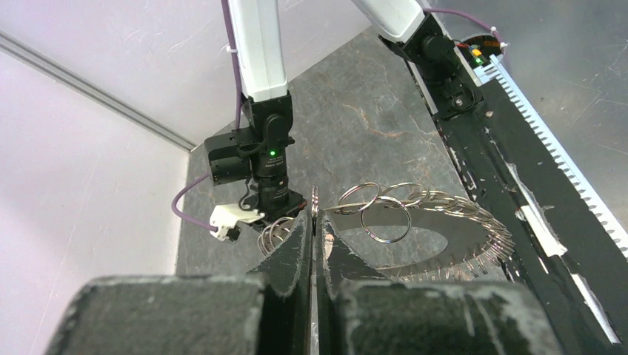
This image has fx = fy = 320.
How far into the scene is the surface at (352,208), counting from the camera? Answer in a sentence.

From the viewpoint of this photo, the surface at (352,208) is 15.7 centimeters away.

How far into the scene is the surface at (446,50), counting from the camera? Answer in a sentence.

From the viewpoint of this photo, the surface at (446,50) is 49.2 centimeters away.

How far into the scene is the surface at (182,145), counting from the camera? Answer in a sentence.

From the viewpoint of this photo, the surface at (182,145) is 104.0 centimeters away.

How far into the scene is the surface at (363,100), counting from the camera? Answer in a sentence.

From the viewpoint of this photo, the surface at (363,100) is 67.7 centimeters away.

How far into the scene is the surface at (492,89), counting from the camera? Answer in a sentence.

From the viewpoint of this photo, the surface at (492,89) is 51.3 centimeters away.

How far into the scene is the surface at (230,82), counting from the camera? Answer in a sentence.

From the viewpoint of this photo, the surface at (230,82) is 89.5 centimeters away.

